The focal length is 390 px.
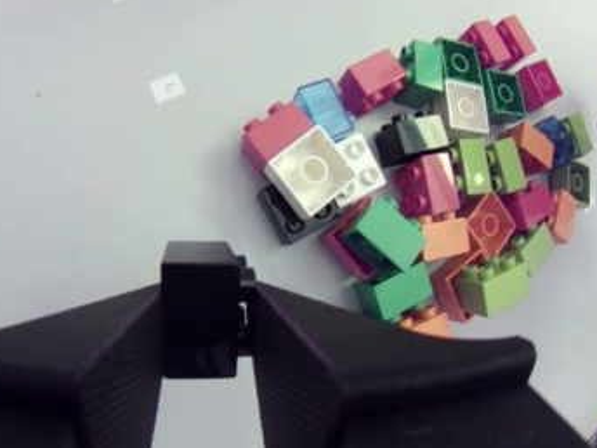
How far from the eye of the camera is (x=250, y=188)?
21.6 centimetres

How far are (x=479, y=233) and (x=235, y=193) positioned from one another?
14.8cm

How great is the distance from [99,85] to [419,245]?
7.80 inches

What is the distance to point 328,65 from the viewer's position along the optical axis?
0.763ft

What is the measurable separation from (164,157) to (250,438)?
0.17 metres

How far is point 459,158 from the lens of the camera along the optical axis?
8.40 inches

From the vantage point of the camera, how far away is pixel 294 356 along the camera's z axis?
0.218 ft

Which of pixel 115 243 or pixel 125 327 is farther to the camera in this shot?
pixel 115 243

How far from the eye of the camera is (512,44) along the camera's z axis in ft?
0.77

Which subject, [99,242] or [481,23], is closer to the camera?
[99,242]

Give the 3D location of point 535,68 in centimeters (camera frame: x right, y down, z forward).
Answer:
(18.8, -10.8, 24.5)

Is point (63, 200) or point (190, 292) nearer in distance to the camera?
point (190, 292)

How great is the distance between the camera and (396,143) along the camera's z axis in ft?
0.69

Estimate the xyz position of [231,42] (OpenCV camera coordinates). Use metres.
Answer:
(-0.038, -0.112, 0.222)

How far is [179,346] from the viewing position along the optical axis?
0.10 m

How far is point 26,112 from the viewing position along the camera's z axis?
192 mm

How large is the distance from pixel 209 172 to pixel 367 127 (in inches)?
3.90

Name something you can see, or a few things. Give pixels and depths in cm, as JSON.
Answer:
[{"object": "white brick", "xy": [311, 172], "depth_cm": 18.1}, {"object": "black brick", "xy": [200, 294], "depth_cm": 9.7}]
